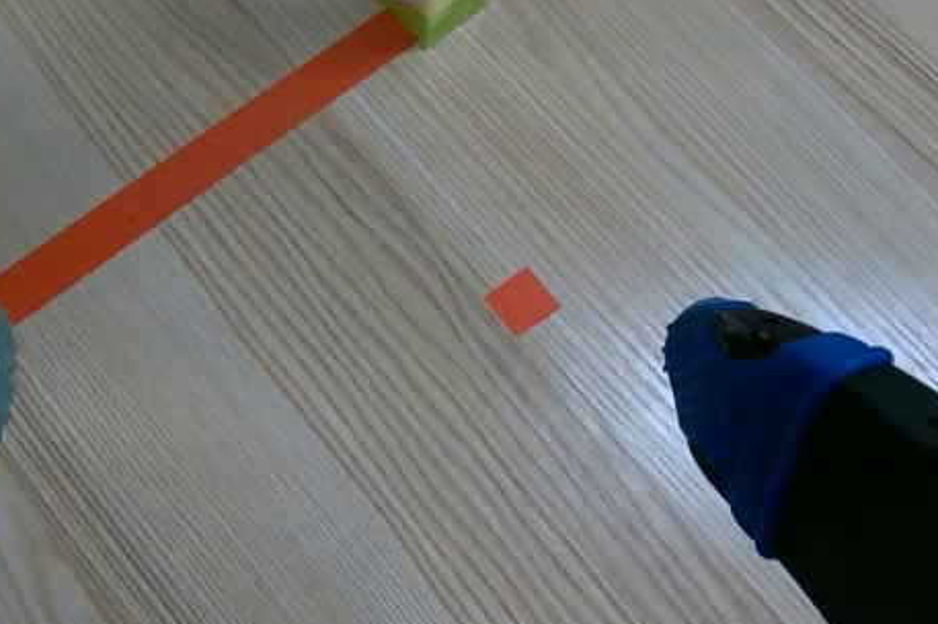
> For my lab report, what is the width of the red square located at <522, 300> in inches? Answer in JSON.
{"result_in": 0.8}
